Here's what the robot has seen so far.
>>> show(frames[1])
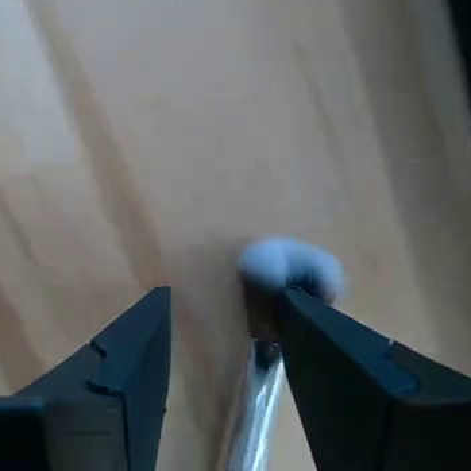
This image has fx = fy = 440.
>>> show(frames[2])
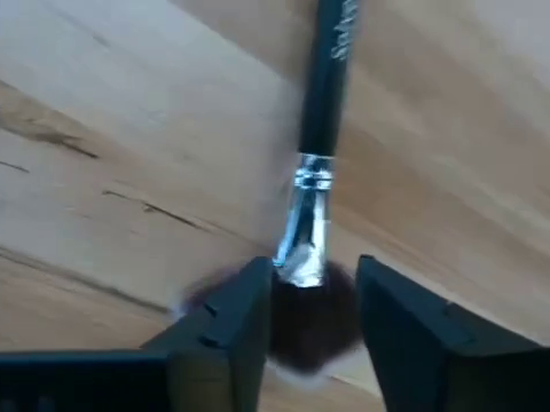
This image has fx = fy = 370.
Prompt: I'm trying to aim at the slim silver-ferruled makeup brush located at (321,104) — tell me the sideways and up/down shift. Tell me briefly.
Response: I'd say 0.001 metres to the right and 0.045 metres up.

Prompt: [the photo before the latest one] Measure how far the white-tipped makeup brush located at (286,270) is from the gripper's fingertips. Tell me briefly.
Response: approx 0.016 metres

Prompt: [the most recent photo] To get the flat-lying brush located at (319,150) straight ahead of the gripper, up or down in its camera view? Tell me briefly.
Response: Shift up.

